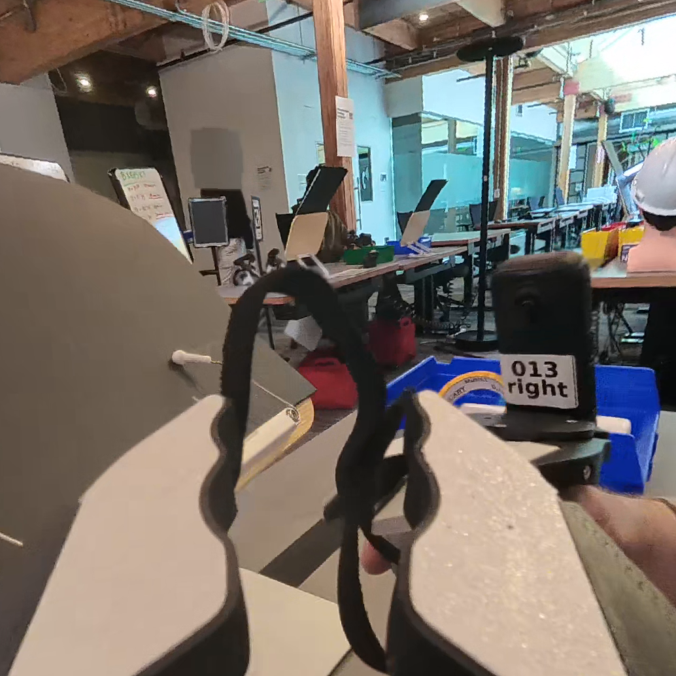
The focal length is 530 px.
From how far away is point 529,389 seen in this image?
11.35 inches

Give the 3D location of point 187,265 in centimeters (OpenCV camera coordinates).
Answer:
(-13.1, -5.3, 47.0)

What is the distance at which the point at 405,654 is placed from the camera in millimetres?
64

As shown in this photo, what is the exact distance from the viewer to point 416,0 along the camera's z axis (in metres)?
4.586

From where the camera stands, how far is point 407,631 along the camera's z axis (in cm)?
6.4

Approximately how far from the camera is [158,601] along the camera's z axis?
6.6 centimetres

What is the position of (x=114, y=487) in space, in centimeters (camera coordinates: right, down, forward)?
(-4.0, 2.8, 8.9)

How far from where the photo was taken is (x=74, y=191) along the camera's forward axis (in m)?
0.483

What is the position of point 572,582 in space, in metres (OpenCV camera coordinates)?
(0.034, 0.036, 0.072)

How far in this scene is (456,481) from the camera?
0.093 meters

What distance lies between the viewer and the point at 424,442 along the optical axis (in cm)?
10.4

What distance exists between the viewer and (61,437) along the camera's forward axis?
267 millimetres

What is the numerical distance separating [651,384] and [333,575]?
447 millimetres
